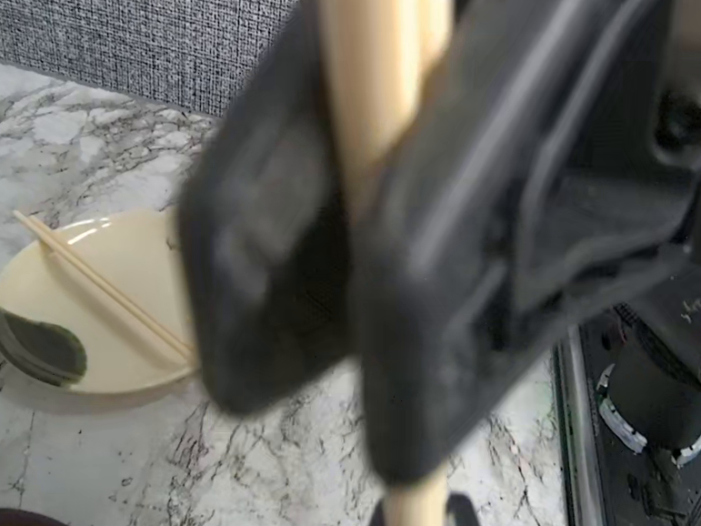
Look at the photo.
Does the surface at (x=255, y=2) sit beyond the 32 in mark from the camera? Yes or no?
No

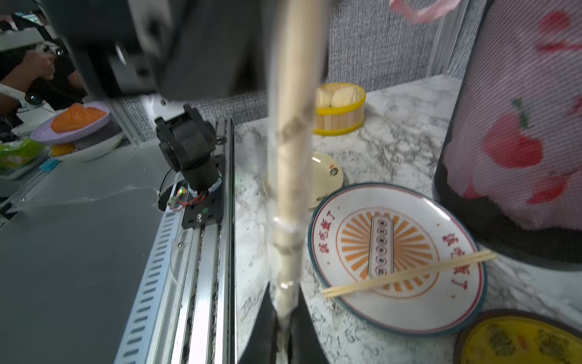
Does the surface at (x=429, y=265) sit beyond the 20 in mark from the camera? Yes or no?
No

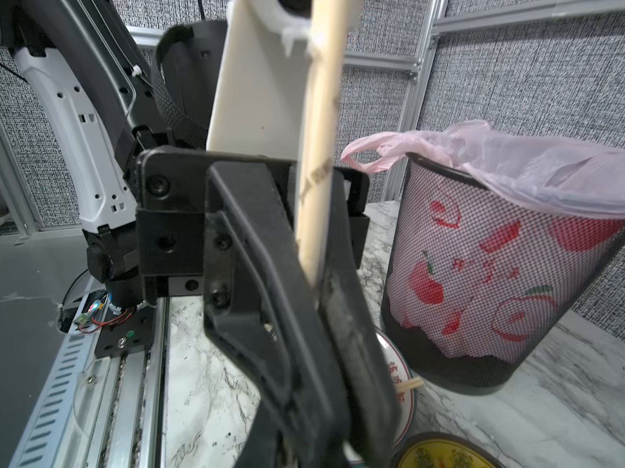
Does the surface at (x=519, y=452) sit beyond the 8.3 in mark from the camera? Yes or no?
Yes

